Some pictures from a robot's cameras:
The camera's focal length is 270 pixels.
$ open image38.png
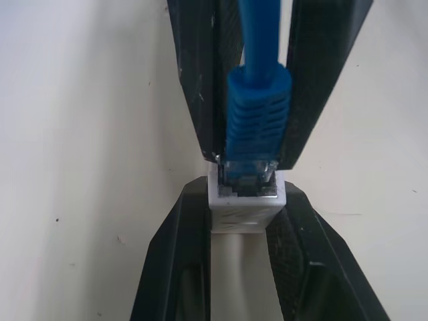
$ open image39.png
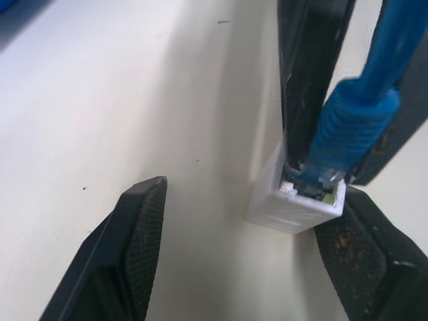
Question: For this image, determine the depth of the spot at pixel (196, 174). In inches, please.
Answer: 4.4 in

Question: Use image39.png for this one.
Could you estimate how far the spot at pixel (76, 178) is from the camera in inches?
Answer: 4.4 in

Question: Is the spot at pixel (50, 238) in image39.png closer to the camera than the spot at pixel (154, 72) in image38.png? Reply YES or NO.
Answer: YES

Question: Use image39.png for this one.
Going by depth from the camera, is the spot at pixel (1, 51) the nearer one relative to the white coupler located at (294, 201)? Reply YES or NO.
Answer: NO

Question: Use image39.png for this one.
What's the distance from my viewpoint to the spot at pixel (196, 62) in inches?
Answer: 5.6 in

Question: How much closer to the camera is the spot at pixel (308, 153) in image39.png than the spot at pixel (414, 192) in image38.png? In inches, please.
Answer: 1.7 in

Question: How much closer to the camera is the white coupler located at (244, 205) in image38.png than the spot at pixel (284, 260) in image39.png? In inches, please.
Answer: 1.0 in

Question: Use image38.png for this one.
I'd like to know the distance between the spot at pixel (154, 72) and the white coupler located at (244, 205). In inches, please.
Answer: 3.4 in

